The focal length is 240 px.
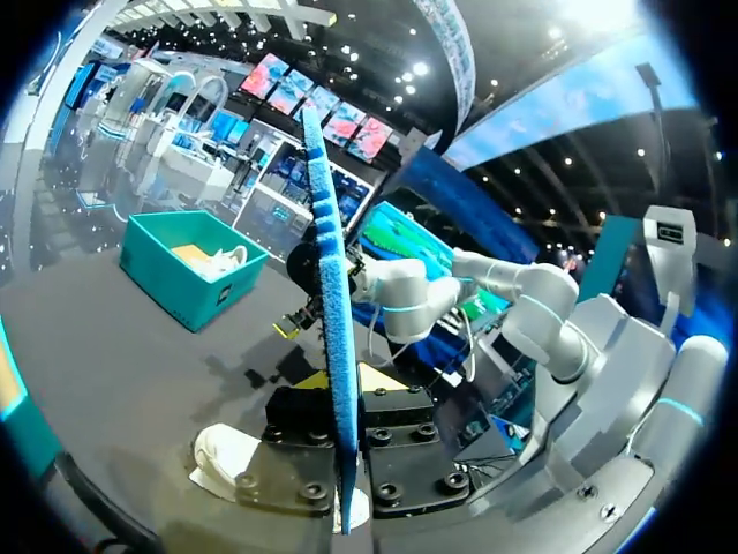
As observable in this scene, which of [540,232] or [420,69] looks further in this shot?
[540,232]

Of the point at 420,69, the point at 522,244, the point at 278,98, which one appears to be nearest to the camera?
the point at 522,244

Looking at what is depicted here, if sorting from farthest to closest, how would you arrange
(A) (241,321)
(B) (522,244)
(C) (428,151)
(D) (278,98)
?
(D) (278,98), (B) (522,244), (C) (428,151), (A) (241,321)

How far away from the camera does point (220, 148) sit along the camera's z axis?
186.03 inches

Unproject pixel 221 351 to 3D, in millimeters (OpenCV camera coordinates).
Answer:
(-306, 164, 455)

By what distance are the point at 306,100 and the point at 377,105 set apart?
74.60 inches

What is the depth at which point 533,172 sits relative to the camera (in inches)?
151.79

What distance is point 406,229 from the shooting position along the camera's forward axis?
8.040 feet

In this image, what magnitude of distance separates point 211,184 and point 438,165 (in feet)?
15.189

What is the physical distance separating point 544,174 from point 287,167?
6.120 metres

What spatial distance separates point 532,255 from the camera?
250.1 centimetres

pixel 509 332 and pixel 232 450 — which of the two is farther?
pixel 509 332

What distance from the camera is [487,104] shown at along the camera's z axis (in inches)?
130.54

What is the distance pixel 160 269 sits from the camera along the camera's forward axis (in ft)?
1.289

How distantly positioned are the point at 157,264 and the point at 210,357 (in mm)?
232

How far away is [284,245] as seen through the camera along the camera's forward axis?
4.815 m

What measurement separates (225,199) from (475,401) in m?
6.099

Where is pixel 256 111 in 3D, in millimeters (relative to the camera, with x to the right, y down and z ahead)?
(-2832, -4448, 5036)

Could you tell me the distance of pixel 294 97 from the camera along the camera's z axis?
5015 mm

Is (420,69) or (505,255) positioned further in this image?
(420,69)

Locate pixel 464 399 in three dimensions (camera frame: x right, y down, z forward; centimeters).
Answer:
(137.8, 166.0, 277.5)

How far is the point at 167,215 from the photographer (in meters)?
0.503

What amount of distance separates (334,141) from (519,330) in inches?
251.45
